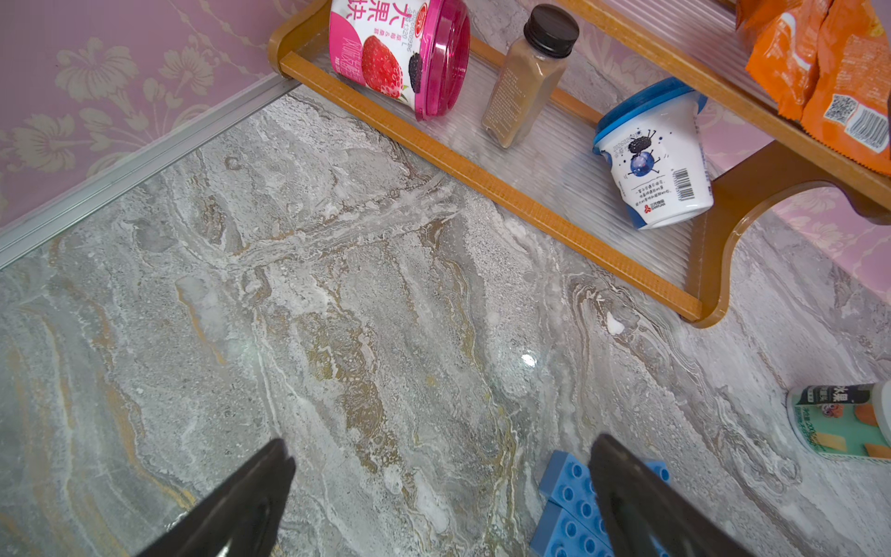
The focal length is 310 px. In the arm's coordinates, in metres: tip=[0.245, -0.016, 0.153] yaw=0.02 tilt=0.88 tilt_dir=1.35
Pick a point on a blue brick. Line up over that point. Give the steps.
Blue brick: at (561, 538)
Going straight down, the gripper lands at: (386, 425)
Gap right in the image ~ 0.119 m
Gap up in the image ~ -0.066 m
Image right, in the arm's axes = (cos(yaw), sin(yaw)) = (cos(0.02), sin(0.02)) = (1.000, 0.020)
Image up, in the arm's axes = (-sin(yaw), cos(yaw)) = (-0.020, 1.000)
Move = gap right * image right + gap up * image up = 0.119 * (1.000, 0.020) + (-0.066) * (-0.020, 1.000) = (0.120, -0.064) m
New position = tip + move = (0.245, -0.016) + (0.120, -0.064) = (0.365, -0.080) m
Length of the move = sqrt(0.120**2 + (-0.064)**2) = 0.136 m
Lined up to begin with (within 0.02 m)? 0.136 >= 0.02, so no
